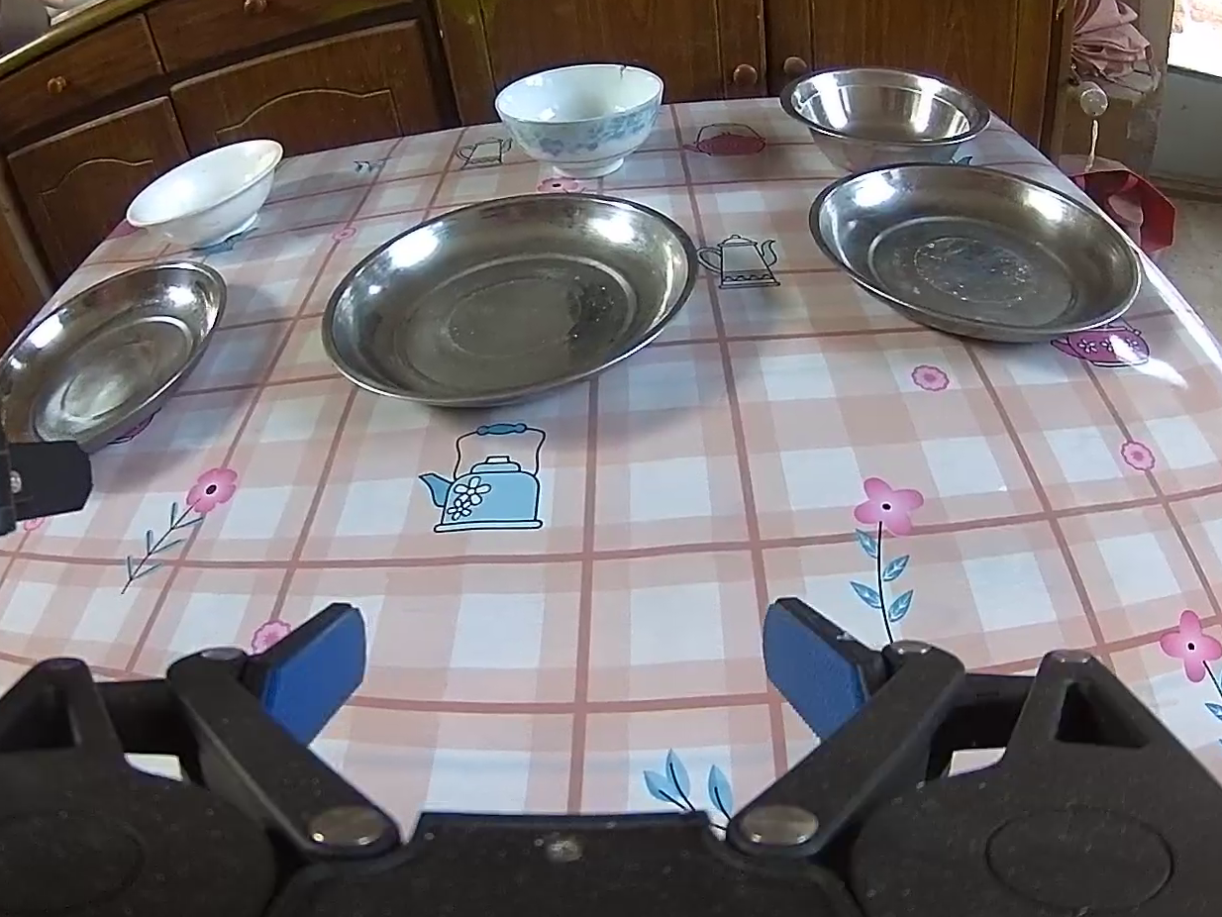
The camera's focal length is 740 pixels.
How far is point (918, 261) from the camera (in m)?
0.419
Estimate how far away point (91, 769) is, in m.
0.056
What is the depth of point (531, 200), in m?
0.485
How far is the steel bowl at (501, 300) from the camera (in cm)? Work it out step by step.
Physical size ≈ 21.4 cm
Edge pixels: (329, 354), (691, 240)
Size in pixels = √((691 - 329)² + (354 - 240)²) = 380 px
Depth = focal length · physical size / size in pixels = 740 · 21.4 / 380 = 41.7 cm
